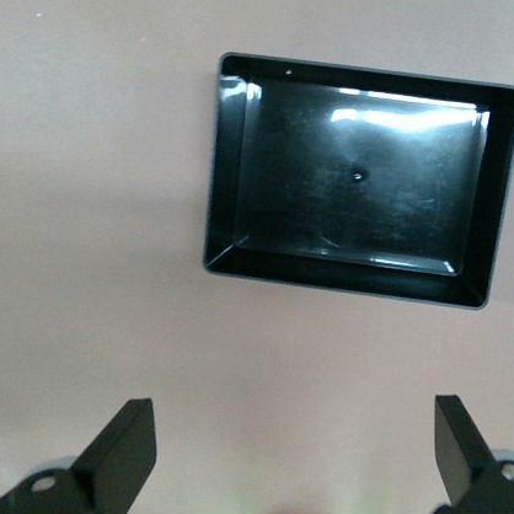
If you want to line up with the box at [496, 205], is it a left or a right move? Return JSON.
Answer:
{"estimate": "right"}
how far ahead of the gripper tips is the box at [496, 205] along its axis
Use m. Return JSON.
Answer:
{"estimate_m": 0.386}
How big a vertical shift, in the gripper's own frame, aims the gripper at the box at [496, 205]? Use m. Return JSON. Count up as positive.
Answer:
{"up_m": 0.043}
